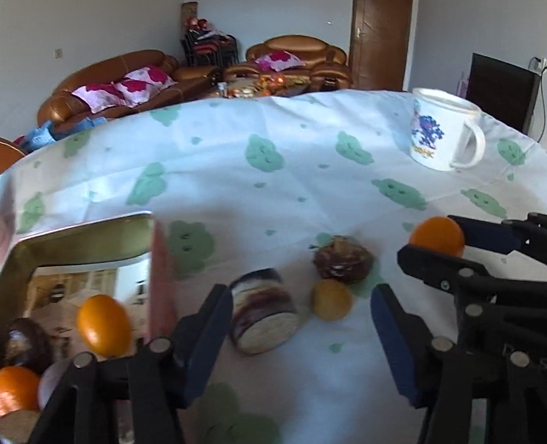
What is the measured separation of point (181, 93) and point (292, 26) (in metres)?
2.12

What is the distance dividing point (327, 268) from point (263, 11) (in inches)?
170.99

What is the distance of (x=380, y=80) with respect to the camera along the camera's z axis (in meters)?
3.60

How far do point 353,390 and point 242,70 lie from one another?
3473 millimetres

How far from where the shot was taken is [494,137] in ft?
1.12

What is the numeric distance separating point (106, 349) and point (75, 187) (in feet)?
0.80

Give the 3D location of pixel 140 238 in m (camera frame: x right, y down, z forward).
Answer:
(-0.103, 0.013, 0.201)

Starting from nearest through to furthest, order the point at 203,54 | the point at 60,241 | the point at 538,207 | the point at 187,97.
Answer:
the point at 60,241 → the point at 538,207 → the point at 187,97 → the point at 203,54

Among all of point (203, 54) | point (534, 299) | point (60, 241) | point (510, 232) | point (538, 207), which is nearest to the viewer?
point (534, 299)

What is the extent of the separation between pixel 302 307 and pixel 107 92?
8.160 feet

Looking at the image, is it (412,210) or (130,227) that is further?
(412,210)

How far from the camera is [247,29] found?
3436 mm

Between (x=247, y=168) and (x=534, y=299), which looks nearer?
(x=534, y=299)

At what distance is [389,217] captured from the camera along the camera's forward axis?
246 mm

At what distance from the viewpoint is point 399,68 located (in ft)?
11.23

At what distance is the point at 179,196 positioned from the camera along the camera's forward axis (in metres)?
0.28

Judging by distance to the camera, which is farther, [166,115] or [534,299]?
[166,115]

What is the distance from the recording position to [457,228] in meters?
0.14

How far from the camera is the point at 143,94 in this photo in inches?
85.89

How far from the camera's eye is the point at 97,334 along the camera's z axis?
131 millimetres

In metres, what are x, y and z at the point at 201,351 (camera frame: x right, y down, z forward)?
(-0.023, 0.040, 0.078)

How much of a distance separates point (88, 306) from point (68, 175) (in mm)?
236

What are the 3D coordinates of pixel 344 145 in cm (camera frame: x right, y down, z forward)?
(9.7, -10.6, 37.0)
